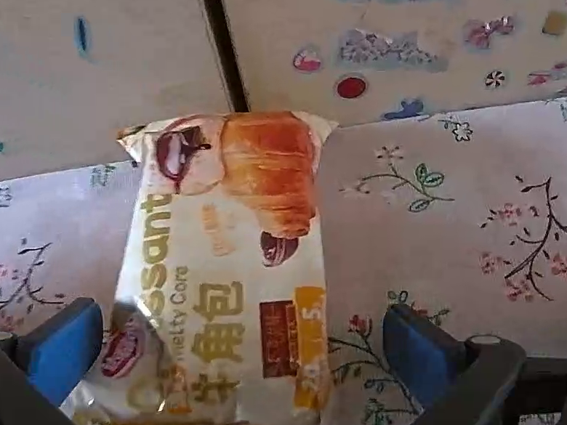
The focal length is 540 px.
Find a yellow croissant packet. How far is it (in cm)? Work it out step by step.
Location: (219, 269)
Opposite edges: (118, 282), (326, 283)
Span in the image = √((326 - 118)² + (283 - 282)²) = 208 px
True span ≈ 5.5 cm
Distance = focal length × true span / span in the image = 540 × 5.5 / 208 = 14.3 cm
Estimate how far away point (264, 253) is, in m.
0.141
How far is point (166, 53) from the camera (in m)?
0.183
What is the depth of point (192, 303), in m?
0.133
